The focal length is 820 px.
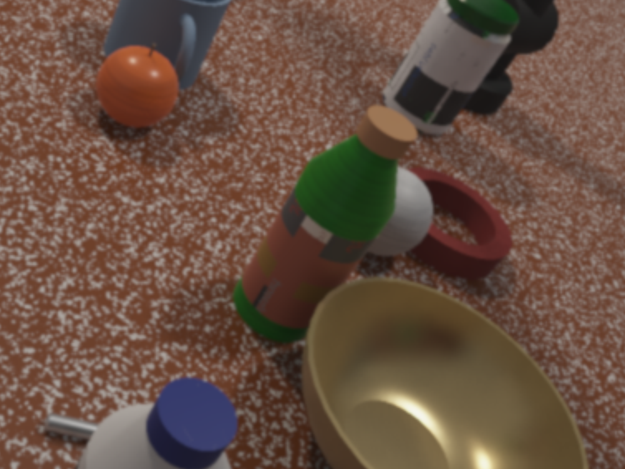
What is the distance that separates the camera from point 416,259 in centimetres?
65.7

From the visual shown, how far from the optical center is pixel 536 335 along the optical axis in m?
0.66

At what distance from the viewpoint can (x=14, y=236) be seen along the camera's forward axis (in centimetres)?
47.8

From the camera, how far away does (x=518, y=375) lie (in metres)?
0.53

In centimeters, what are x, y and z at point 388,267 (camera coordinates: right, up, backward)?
(5.6, -2.5, -63.2)

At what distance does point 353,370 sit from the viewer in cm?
51.5

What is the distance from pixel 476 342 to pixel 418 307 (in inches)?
1.66

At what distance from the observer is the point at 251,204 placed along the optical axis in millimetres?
610

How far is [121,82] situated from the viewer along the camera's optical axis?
57.2 centimetres

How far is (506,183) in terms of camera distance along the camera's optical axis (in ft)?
2.70

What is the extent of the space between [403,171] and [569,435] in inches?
8.38

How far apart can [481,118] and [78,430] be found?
633mm

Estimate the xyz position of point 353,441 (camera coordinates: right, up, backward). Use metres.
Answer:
(0.023, -0.119, -0.483)

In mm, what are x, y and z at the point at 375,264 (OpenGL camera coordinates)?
(46, -22, -627)

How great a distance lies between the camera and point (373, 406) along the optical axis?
511 mm
